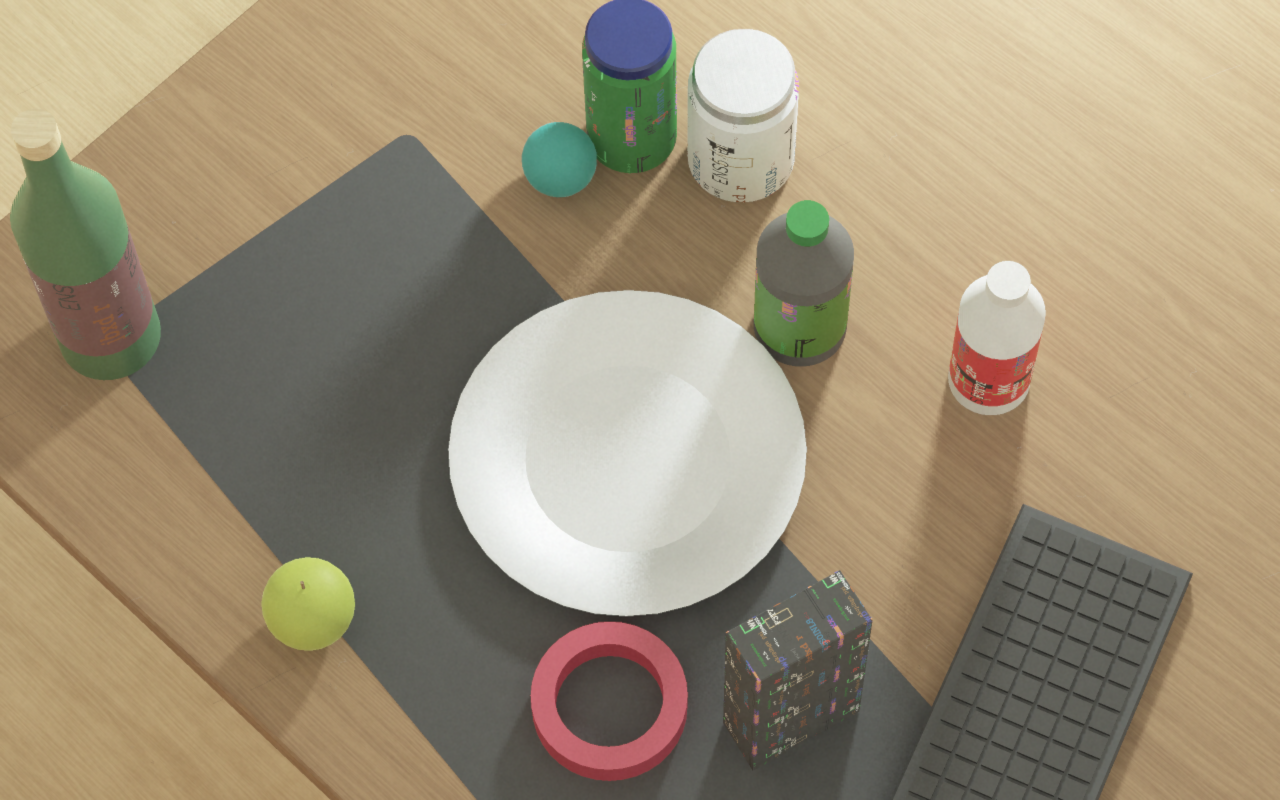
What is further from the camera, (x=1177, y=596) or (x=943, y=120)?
(x=943, y=120)

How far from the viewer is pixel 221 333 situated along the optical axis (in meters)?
2.331

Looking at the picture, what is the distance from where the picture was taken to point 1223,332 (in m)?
2.320

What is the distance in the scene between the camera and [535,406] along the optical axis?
2.295m

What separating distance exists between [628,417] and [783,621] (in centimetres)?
30.4

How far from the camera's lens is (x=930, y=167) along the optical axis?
2.384 metres

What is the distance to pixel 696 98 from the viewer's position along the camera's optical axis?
89.75 inches

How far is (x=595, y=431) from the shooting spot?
228.7cm

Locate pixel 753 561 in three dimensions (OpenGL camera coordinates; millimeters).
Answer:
(81, -115, -2225)

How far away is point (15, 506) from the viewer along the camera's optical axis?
293.5 centimetres

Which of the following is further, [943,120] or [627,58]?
[943,120]

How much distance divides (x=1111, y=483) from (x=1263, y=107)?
0.343 metres

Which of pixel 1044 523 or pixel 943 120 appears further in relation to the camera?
pixel 943 120

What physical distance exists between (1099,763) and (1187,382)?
31.1cm

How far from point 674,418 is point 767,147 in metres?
0.210

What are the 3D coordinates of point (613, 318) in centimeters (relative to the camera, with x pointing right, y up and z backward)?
(-2.0, 6.0, -231.6)

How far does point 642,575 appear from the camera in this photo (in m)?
2.231
